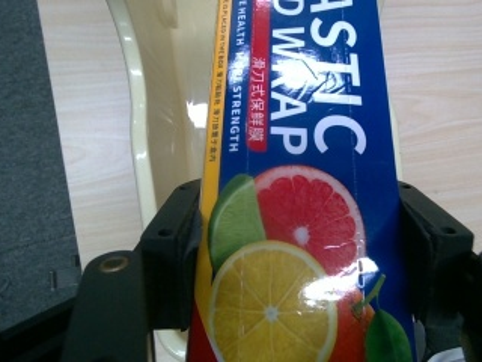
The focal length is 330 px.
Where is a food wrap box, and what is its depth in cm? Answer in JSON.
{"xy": [298, 291], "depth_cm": 7.9}
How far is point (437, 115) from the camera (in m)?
0.384
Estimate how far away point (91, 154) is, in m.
0.331
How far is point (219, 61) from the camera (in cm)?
10.4
